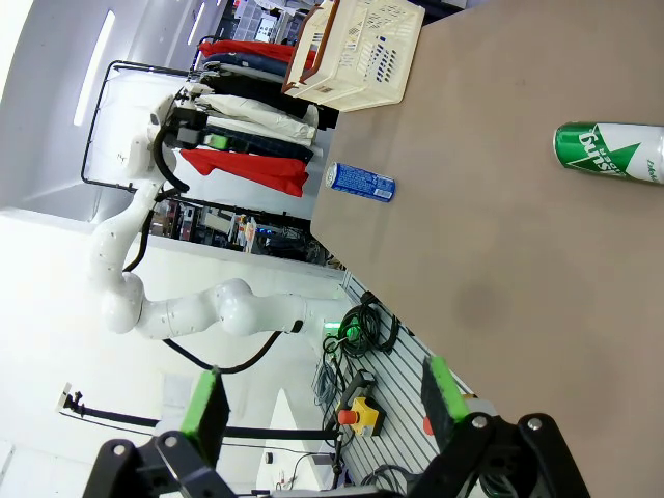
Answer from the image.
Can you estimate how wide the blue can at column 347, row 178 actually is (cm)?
Maybe 4.9 centimeters.
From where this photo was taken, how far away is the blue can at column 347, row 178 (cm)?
Roughly 69.6 centimeters from the viewpoint.
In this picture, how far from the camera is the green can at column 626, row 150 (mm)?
It's roughly 244 millimeters from the lens.
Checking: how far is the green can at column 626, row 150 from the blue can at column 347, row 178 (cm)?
Approximately 51.0 centimeters.
